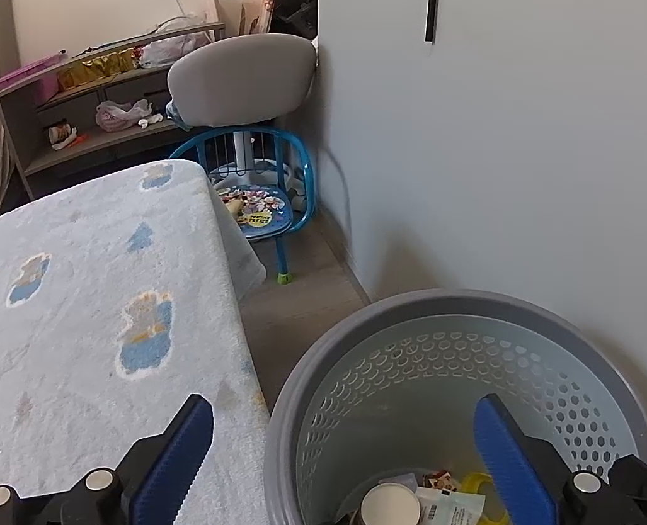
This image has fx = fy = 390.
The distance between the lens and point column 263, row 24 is 52.2 inches.
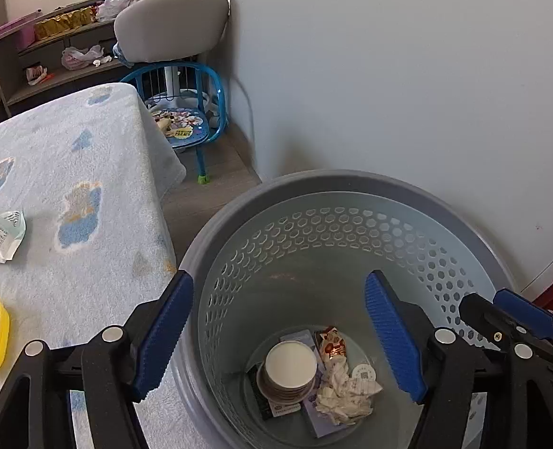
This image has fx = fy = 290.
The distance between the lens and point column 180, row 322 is 3.8 inches.
